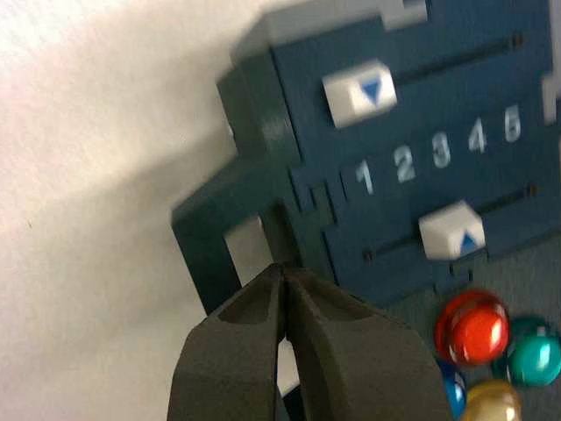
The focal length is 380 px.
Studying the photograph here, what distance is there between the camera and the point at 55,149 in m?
0.184

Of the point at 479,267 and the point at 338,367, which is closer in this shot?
the point at 338,367

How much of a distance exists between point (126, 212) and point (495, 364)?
191 mm

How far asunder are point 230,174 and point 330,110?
0.131ft

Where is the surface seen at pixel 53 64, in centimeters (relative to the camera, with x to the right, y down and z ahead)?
(-11.0, -7.1, 17.6)

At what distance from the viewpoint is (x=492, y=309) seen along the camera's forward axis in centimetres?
15.6

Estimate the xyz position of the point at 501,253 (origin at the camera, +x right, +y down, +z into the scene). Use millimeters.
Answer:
(90, 17, 159)

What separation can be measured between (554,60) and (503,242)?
7.0 centimetres

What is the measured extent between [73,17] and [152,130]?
0.208 feet

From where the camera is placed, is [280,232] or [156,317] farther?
[156,317]

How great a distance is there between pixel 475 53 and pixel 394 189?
2.15 inches

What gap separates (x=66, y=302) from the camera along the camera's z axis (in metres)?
0.201

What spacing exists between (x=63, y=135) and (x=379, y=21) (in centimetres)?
15.4

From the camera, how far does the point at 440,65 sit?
134 millimetres

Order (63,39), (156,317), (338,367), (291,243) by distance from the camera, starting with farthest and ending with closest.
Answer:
(156,317) → (63,39) → (291,243) → (338,367)

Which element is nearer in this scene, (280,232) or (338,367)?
(338,367)

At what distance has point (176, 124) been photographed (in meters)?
0.198

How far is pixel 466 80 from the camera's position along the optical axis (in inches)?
5.43

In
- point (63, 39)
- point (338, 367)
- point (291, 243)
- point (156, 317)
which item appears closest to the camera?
point (338, 367)

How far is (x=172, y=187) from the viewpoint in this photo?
8.01 inches

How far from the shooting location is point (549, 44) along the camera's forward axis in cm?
14.4

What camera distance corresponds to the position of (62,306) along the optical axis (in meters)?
0.201

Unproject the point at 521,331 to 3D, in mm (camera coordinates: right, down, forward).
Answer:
(103, 52, 168)
